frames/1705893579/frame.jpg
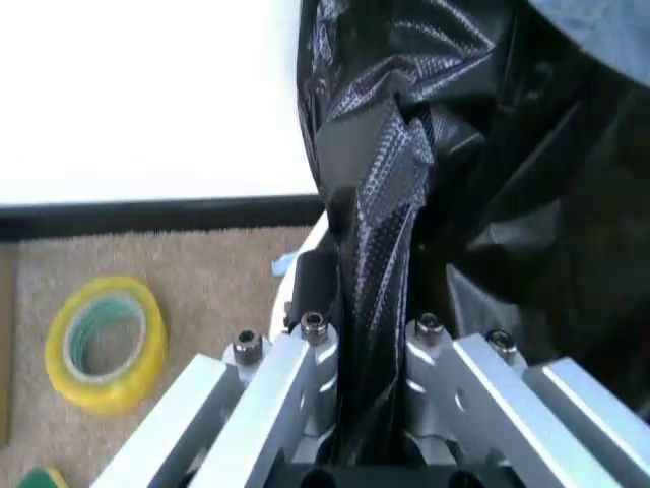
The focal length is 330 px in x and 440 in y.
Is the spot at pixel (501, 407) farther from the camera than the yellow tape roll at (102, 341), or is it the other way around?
The yellow tape roll at (102, 341).

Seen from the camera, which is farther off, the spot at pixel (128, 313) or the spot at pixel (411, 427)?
The spot at pixel (128, 313).

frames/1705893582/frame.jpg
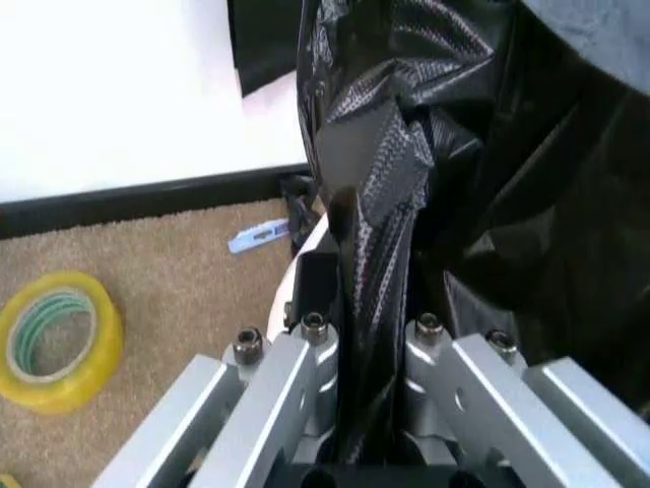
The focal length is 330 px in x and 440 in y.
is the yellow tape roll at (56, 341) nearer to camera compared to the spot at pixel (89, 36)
Nope.

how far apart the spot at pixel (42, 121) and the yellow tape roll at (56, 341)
0.201 metres.

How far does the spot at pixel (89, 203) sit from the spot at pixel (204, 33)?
0.258 metres.

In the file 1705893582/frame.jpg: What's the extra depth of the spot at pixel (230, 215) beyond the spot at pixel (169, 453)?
0.468 metres.

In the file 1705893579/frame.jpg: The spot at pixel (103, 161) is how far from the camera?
0.403 metres.

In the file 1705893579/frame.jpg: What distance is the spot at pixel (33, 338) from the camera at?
0.408 metres.

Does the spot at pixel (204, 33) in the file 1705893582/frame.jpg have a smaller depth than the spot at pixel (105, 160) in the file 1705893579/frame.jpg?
Yep.

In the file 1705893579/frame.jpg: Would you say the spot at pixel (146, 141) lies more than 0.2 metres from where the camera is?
Yep.

